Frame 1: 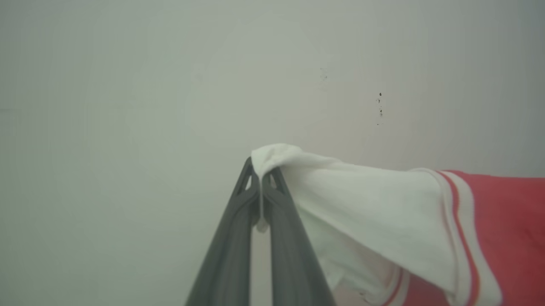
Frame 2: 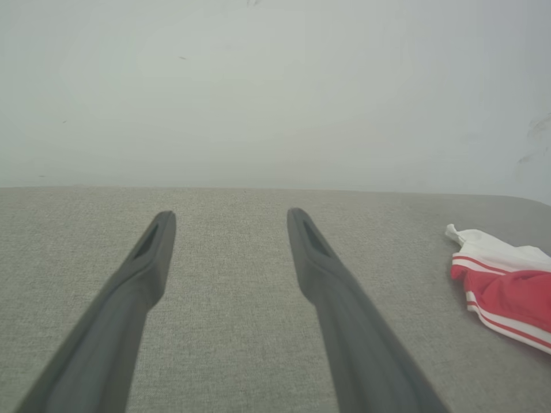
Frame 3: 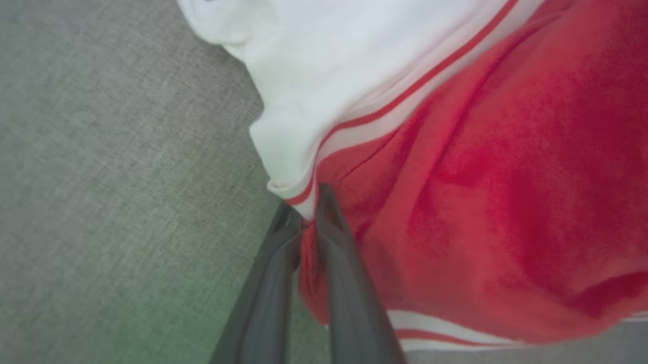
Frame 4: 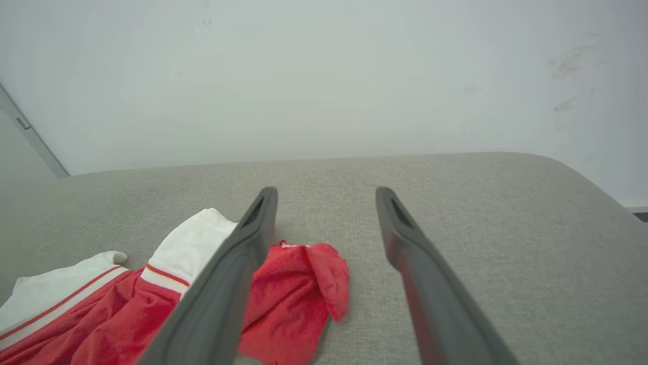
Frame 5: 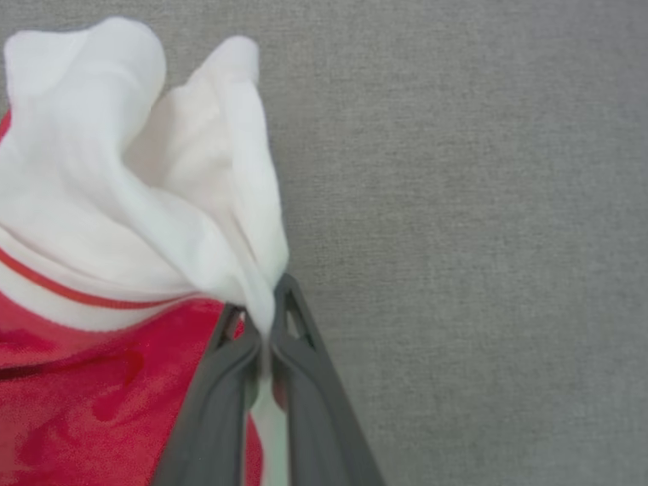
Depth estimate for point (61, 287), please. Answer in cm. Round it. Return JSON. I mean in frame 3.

{"result_cm": 8}

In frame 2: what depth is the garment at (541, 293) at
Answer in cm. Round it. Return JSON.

{"result_cm": 25}

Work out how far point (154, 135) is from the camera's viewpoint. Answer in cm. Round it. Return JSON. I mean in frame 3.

{"result_cm": 9}

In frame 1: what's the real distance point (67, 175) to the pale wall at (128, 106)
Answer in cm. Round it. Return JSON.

{"result_cm": 13}

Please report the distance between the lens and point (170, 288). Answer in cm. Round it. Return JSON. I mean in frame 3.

{"result_cm": 8}

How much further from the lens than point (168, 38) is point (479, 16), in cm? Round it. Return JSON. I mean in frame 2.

{"result_cm": 11}

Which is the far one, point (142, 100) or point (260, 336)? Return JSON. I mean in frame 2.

{"result": "point (142, 100)"}

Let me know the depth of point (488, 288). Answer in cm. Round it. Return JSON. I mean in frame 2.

{"result_cm": 27}

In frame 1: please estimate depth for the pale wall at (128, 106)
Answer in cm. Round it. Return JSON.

{"result_cm": 28}

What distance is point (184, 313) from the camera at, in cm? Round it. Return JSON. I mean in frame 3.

{"result_cm": 8}

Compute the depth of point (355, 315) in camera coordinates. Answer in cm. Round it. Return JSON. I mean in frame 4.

{"result_cm": 21}

